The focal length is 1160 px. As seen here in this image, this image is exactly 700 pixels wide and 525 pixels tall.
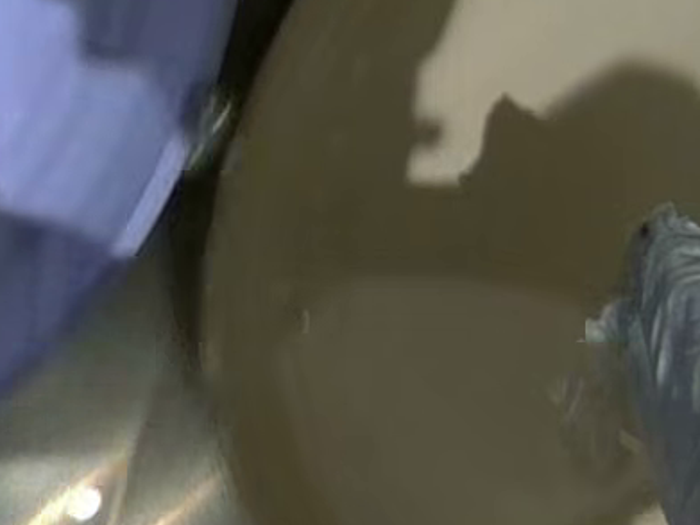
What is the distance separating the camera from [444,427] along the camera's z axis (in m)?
0.225

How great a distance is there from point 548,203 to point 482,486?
0.185 feet

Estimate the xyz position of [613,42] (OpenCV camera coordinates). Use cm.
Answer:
(4.3, -3.7, 21.1)

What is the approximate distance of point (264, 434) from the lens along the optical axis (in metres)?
0.209

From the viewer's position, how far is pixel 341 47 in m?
0.190

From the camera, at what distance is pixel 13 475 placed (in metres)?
0.210

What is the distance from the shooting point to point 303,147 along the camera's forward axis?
19.4 centimetres

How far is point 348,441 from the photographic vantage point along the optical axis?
21.9cm

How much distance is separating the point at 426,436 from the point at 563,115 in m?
0.063

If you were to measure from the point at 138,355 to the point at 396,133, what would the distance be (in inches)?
2.43

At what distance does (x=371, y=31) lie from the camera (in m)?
0.192

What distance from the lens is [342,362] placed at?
213mm

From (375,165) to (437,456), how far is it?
0.060m

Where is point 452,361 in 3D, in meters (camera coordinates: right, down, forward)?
(0.018, 0.018, 0.221)

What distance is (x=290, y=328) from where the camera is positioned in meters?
0.206

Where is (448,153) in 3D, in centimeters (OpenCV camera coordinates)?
(1.6, -1.9, 20.7)
